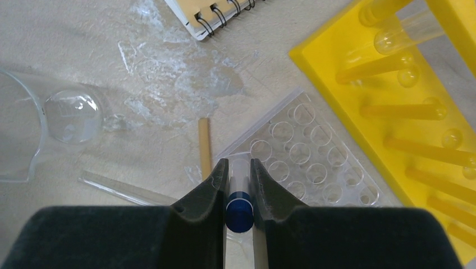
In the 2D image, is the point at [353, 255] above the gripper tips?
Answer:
No.
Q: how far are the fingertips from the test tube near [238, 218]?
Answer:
2.1 inches.
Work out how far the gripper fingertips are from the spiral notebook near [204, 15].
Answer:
4.2 inches.
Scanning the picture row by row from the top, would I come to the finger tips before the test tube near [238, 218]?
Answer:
Yes.
